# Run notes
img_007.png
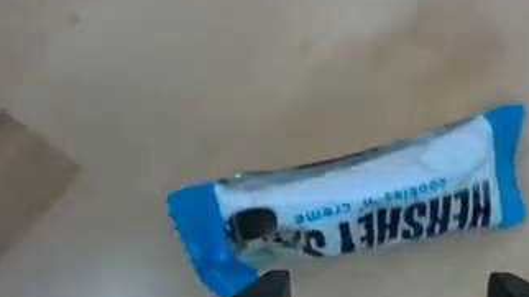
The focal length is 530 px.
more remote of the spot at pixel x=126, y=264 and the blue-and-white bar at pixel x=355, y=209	spot at pixel x=126, y=264
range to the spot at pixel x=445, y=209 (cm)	13
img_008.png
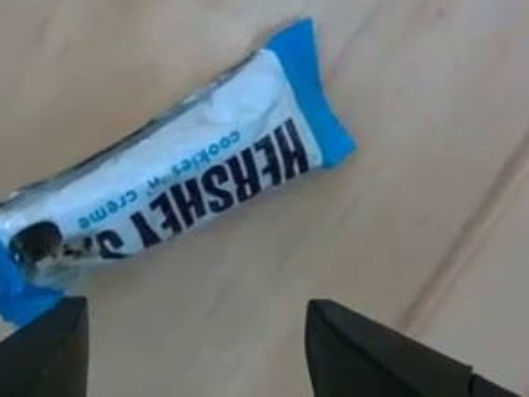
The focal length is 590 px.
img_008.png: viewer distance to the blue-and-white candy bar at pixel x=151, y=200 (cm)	12
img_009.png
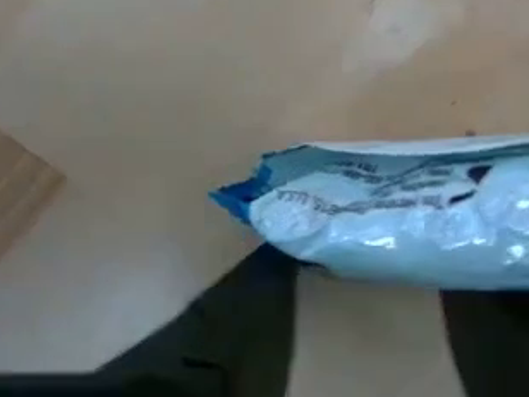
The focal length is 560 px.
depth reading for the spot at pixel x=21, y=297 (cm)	12
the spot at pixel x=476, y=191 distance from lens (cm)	7
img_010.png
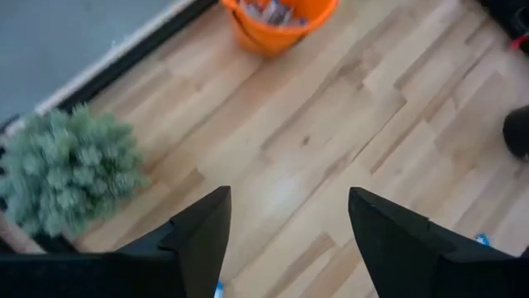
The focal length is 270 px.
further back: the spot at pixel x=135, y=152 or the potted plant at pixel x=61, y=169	spot at pixel x=135, y=152
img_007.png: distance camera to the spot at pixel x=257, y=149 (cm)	14
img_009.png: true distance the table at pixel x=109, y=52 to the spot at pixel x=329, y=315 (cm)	7
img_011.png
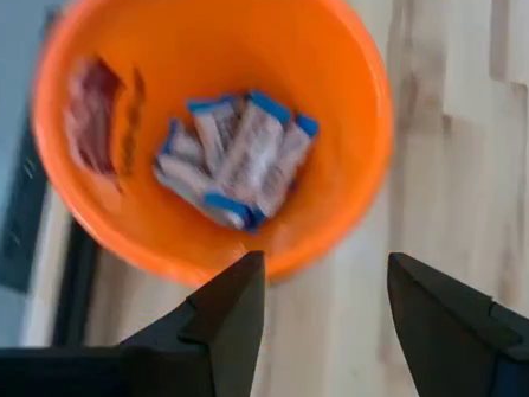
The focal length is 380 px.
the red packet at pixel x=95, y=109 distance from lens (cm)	21
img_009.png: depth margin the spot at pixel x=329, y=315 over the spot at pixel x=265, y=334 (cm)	4
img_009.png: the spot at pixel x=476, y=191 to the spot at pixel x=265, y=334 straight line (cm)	3
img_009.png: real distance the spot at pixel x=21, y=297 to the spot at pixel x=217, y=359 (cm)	7
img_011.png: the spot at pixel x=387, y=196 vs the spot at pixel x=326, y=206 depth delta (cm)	12
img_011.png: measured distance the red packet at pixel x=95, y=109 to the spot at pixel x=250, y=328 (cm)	17
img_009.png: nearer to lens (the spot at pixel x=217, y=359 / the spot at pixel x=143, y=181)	spot at pixel x=217, y=359
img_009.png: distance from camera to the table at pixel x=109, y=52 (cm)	10
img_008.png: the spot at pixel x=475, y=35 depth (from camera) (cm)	15
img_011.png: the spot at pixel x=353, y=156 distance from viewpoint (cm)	21
